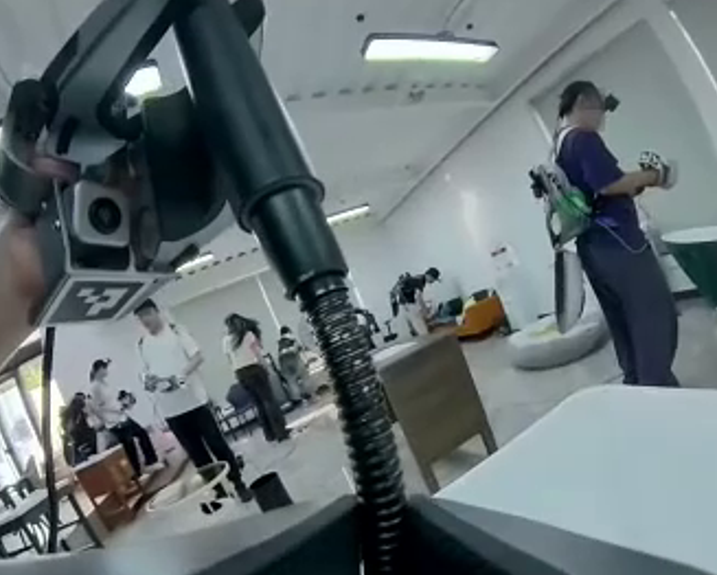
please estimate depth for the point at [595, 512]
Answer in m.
about 0.464 metres
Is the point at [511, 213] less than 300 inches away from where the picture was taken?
yep
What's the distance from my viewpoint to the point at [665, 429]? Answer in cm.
about 49.0 centimetres
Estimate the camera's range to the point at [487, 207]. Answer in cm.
about 402.0 centimetres
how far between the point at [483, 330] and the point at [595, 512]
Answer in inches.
about 150.8 inches
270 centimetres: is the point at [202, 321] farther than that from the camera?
yep
